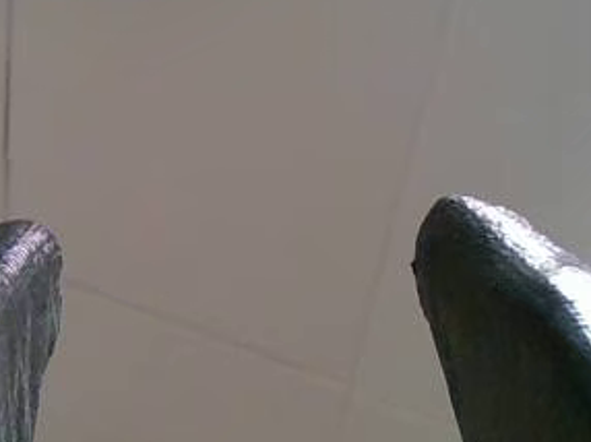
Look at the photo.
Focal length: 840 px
Input: Taking depth into account, what's the distance between point (x=350, y=13) and point (x=356, y=81)?
Output: 0.027 m
Input: Is the separation between point (x=350, y=13) and the camera under 0.2 m? Answer yes or no.
Output: No
Input: Depth check: which is nearer the camera, point (x=7, y=160) or point (x=356, y=81)?
Output: Point (x=356, y=81)
Input: I'd like the distance from the camera to point (x=246, y=50).
Output: 0.346 m
Input: Distance, point (x=246, y=50) to point (x=290, y=7)?
Output: 0.026 m
Input: How far away does point (x=3, y=232) sit from the point where this was shot?
Output: 0.093 m
Input: How long would a straight line from point (x=7, y=160) to point (x=3, y=232) be?
Output: 0.336 m
